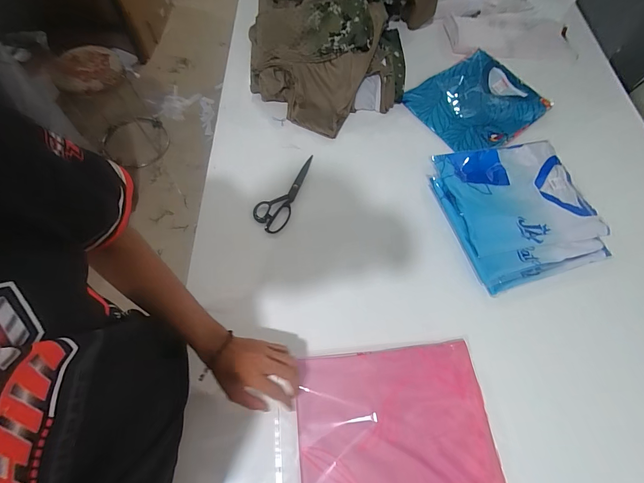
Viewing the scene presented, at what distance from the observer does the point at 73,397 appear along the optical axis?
0.734ft

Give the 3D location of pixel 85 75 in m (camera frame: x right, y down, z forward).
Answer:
(-0.983, -0.692, 1.269)

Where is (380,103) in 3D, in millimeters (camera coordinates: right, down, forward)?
(151, -359, 796)

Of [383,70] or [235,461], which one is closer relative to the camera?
[235,461]

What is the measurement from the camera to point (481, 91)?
33.40 inches

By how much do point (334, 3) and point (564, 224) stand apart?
0.77 metres

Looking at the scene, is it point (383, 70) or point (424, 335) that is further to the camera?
point (383, 70)

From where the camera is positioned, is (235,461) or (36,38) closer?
(235,461)

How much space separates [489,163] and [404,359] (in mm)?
512

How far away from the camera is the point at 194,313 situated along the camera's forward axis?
462 millimetres

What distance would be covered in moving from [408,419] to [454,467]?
9.3 centimetres

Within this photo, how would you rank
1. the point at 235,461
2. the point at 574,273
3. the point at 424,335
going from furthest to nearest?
the point at 574,273, the point at 424,335, the point at 235,461

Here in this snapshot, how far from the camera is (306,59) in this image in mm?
752

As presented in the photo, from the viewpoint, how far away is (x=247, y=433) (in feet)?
1.65

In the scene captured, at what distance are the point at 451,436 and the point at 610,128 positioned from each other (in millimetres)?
926

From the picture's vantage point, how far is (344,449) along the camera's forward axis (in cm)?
49.3

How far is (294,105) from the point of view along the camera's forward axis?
763mm

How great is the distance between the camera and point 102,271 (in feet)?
1.35

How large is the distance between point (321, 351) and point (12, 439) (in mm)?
441

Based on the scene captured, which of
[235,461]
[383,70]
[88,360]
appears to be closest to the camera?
[88,360]

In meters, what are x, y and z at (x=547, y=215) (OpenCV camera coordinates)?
(0.495, -0.058, 0.671)

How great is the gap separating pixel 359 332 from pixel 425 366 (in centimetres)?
13.1

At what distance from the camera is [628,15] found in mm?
882
